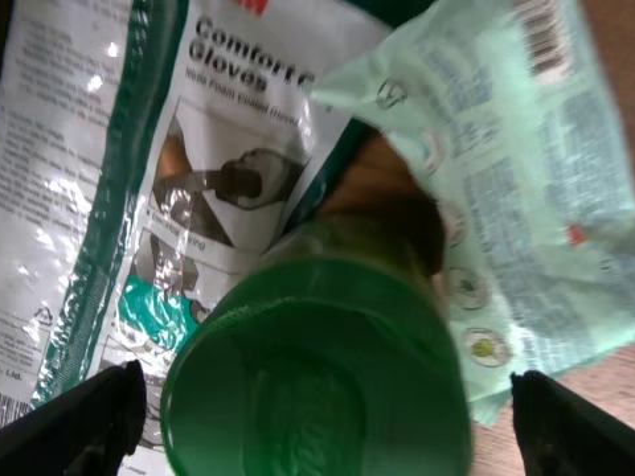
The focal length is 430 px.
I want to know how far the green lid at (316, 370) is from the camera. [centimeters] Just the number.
8.2

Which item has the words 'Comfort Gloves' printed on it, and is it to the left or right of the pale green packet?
the glove packaging, to the left

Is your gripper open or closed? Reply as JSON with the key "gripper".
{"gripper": "open"}

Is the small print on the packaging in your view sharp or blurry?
blurry

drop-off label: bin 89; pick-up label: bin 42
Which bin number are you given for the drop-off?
89

